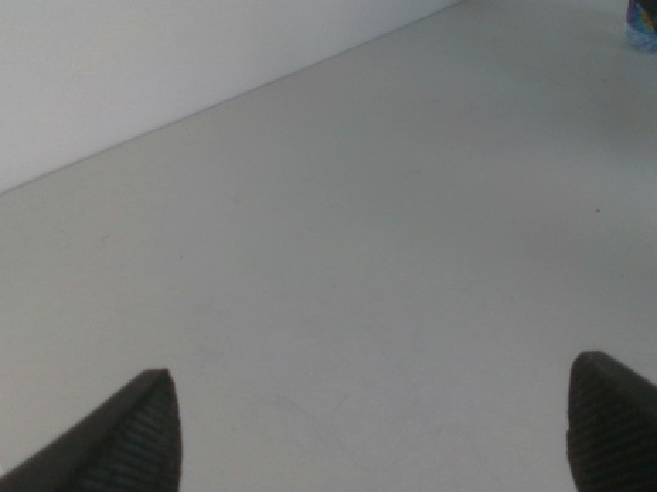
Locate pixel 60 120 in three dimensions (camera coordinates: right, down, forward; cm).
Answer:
(-25.5, -11.9, 62.6)

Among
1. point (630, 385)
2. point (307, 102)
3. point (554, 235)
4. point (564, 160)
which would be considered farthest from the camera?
point (307, 102)

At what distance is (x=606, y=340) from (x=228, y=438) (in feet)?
0.87

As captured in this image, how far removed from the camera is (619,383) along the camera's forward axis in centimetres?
9.9

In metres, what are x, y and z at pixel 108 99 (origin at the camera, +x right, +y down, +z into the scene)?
(-0.214, -0.143, 0.637)

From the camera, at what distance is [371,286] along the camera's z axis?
501 mm

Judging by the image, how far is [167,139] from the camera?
2.217 feet

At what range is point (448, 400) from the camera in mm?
424

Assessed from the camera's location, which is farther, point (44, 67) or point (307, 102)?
point (307, 102)

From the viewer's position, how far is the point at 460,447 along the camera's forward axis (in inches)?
15.77

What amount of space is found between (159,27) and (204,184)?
6.08 inches

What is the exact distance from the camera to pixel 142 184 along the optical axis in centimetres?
62.8

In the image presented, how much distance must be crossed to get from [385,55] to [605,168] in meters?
0.29

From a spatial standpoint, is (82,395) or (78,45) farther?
(78,45)

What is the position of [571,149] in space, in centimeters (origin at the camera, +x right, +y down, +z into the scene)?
(22.0, -8.8, 57.4)

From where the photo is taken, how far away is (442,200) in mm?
555

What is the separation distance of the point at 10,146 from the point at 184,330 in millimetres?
273

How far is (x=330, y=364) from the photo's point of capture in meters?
0.46

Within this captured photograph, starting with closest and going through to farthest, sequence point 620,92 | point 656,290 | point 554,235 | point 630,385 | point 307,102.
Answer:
point 630,385 → point 656,290 → point 554,235 → point 620,92 → point 307,102

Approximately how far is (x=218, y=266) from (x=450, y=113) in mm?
280

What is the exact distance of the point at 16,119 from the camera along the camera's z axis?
605 millimetres

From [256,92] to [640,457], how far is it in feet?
2.19

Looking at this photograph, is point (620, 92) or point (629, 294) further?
point (620, 92)
